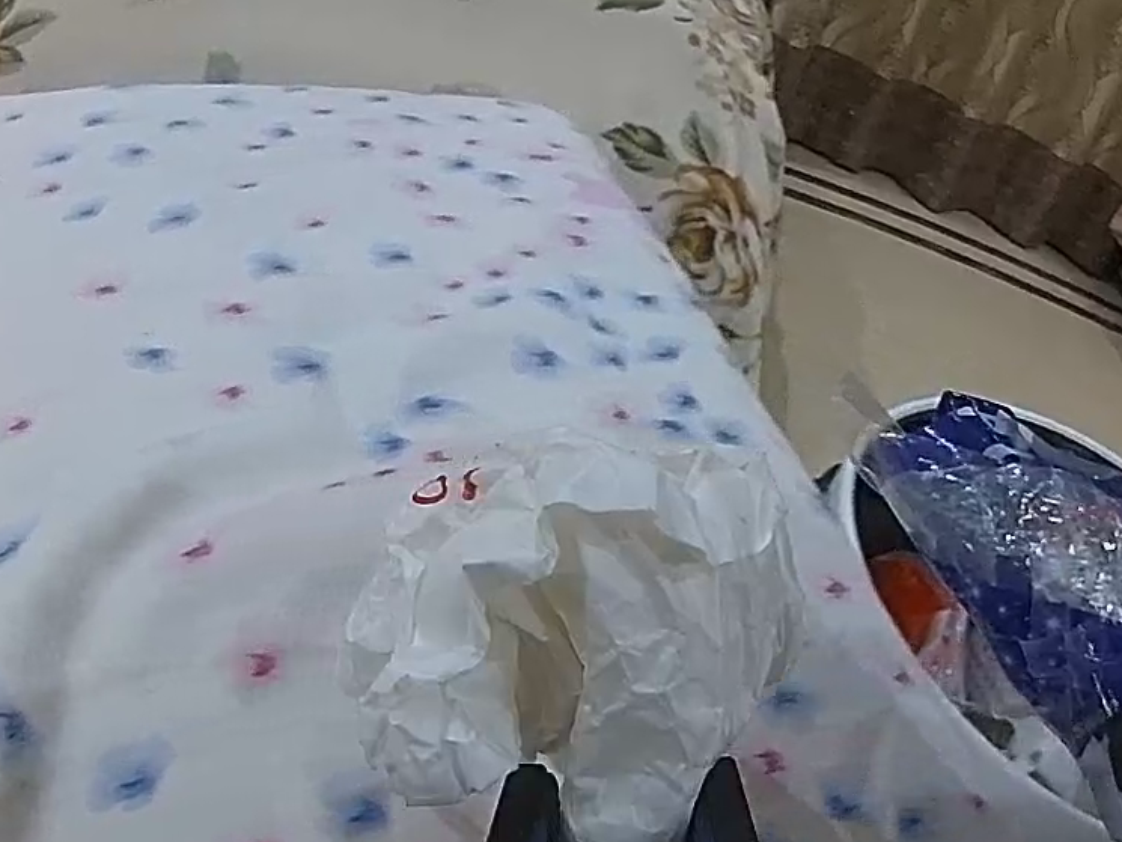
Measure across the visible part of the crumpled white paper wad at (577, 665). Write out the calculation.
Real size ≈ 4.9 cm
Edges: (382, 557), (729, 749)
Apparent size = √((729 − 382)² + (749 − 557)²) = 397 px
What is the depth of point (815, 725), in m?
0.19
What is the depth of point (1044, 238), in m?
1.93
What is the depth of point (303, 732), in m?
0.16
